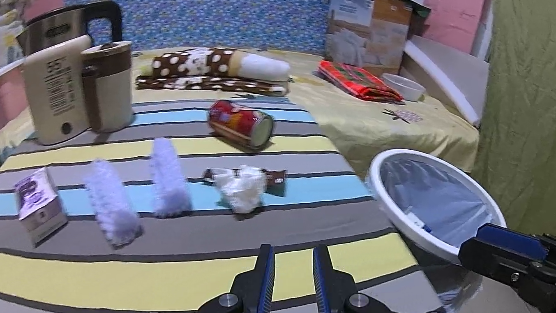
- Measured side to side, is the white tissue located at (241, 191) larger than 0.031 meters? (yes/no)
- Yes.
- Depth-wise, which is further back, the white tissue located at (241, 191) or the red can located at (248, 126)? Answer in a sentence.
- It would be the red can.
